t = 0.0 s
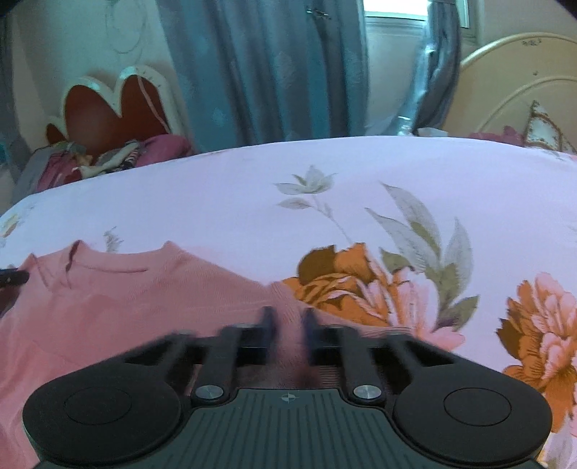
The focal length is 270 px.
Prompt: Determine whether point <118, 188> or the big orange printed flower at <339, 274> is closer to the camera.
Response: It looks like the big orange printed flower at <339, 274> is nearer.

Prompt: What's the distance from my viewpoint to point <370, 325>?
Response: 15.4 centimetres from the camera.

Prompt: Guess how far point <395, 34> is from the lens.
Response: Point <395, 34> sits about 74.1 centimetres away.

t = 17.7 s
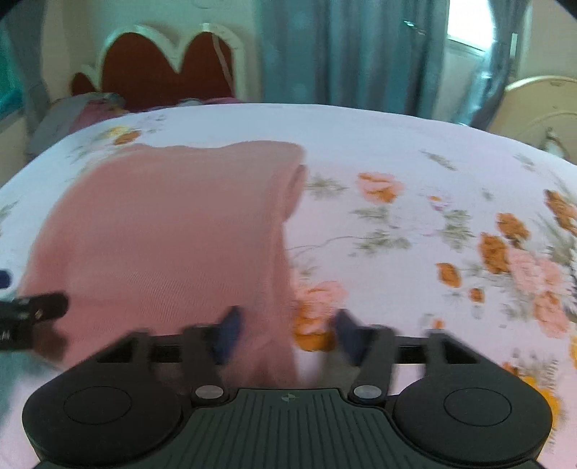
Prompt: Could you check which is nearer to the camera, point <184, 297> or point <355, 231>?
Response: Point <184, 297> is nearer.

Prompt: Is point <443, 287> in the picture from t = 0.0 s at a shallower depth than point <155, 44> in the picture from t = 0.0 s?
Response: yes

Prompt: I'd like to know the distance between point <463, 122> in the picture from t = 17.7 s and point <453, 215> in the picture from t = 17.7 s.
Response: Roughly 120.0 centimetres in a straight line.

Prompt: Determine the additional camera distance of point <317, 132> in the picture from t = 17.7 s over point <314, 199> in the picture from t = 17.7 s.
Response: By about 10.8 centimetres.

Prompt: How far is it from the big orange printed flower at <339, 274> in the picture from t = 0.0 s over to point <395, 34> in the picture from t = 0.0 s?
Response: 110.9 centimetres or so.

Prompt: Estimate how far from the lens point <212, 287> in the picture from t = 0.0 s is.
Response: Roughly 17.1 centimetres from the viewpoint.

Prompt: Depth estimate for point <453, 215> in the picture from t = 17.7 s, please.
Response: Close to 21.4 centimetres.

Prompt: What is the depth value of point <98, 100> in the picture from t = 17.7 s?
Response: 104.5 centimetres, roughly.

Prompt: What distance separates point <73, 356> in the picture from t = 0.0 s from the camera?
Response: 14.4 centimetres, roughly.

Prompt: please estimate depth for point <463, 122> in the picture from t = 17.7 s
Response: I'd say 98.4 centimetres.

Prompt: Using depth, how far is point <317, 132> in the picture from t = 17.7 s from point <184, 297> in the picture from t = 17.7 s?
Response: That's roughly 29.3 centimetres.

